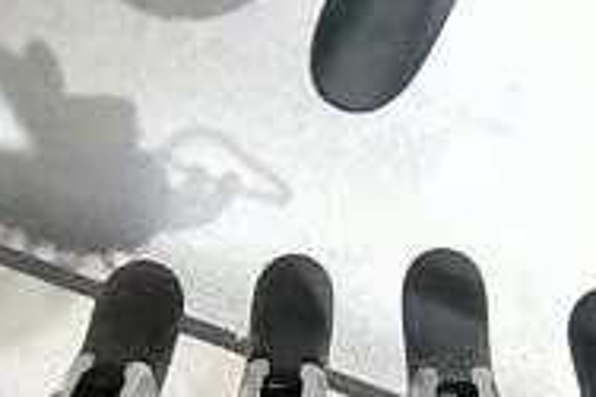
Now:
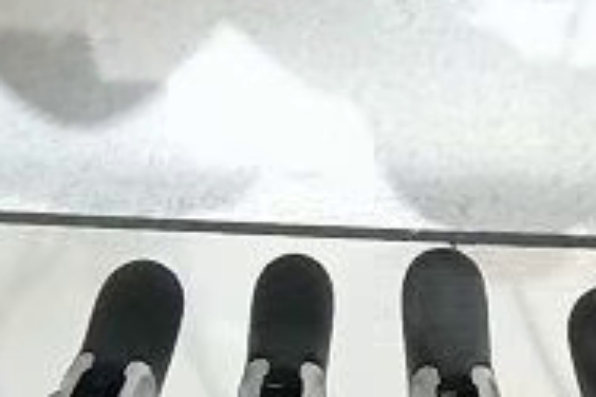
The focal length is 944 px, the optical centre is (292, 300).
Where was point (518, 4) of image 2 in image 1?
[408, 152]
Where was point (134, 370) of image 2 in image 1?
on the gripper
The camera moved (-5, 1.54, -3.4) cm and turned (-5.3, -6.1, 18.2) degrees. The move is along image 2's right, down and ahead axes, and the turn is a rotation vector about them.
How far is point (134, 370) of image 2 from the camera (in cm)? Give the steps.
Same point in image 1: it moves with the camera, so can't triangulate
Depth by eye ≈ 11.3 cm
